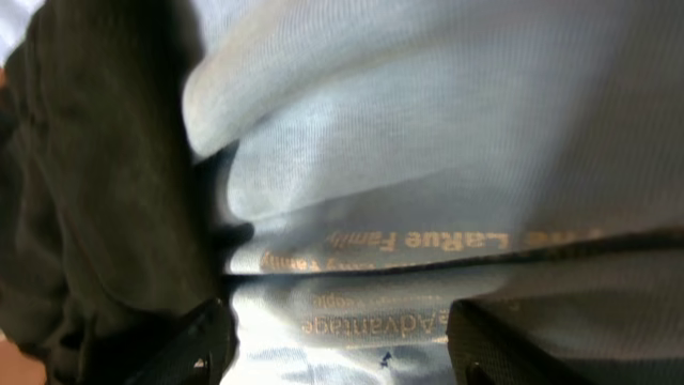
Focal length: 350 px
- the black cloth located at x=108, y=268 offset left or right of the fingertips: 7.9 cm left
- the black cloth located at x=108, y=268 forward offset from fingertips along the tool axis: 2.4 cm
